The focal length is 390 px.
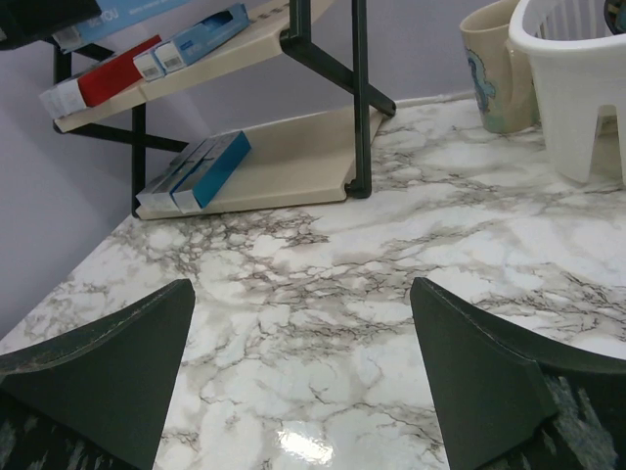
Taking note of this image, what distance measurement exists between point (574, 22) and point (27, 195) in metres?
0.894

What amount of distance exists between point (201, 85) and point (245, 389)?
2.550 ft

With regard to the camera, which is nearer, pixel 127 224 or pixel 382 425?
pixel 382 425

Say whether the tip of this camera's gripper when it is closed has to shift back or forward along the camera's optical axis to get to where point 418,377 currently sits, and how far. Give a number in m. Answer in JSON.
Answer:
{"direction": "forward", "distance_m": 0.169}

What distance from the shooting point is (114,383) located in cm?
9.2

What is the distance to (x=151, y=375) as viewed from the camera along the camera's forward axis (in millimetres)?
111

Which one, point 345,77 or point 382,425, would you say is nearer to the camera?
point 382,425

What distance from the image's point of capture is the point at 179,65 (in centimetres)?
46.6

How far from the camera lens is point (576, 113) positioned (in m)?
0.332

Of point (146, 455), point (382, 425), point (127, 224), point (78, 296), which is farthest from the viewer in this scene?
point (127, 224)

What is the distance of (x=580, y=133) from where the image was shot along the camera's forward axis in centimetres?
34.5

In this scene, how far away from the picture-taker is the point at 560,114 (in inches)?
13.69

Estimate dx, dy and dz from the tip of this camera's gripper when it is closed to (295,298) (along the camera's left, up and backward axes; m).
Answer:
(0.017, -0.051, -0.295)

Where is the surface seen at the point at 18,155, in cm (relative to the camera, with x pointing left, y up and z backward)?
(54.6, 15.0, -69.7)

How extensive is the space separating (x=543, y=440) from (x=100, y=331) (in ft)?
0.317

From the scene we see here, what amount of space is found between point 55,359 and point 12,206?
2.628 ft

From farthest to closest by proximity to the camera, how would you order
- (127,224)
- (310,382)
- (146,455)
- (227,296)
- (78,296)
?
(127,224) > (78,296) > (227,296) > (310,382) > (146,455)

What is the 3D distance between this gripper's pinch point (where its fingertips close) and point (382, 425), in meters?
0.208

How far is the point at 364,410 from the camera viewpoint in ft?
1.039

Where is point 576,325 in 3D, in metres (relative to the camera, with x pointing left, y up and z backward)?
(-0.203, -0.069, -0.296)

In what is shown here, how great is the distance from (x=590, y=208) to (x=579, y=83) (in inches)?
4.97

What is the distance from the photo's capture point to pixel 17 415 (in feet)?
0.205

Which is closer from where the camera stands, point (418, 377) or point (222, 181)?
point (418, 377)

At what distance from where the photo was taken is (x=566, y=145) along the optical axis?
37.1 cm

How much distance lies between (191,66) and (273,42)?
0.120m

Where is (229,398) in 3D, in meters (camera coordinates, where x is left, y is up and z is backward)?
(0.086, -0.160, -0.381)

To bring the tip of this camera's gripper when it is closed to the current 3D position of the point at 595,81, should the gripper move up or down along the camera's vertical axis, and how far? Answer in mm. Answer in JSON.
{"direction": "up", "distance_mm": 141}
